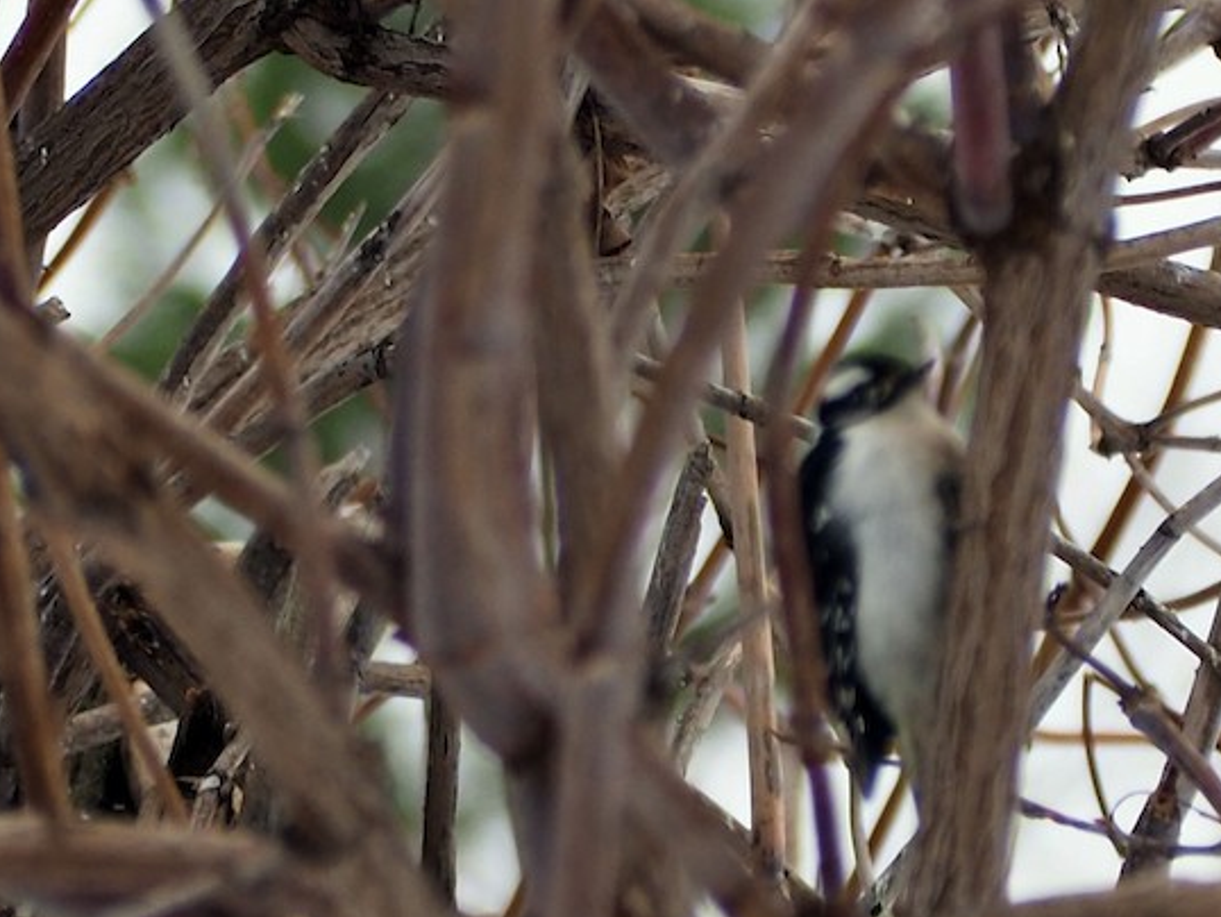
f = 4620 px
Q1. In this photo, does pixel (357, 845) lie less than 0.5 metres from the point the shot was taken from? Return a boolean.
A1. false

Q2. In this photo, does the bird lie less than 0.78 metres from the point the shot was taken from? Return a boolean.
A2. false

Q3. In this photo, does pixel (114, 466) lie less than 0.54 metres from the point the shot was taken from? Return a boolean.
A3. false

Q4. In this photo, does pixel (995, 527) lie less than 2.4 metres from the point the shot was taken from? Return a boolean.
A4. true

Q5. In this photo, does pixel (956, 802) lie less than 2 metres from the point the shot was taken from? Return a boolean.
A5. true

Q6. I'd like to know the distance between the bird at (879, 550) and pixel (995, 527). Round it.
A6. approximately 0.45 metres

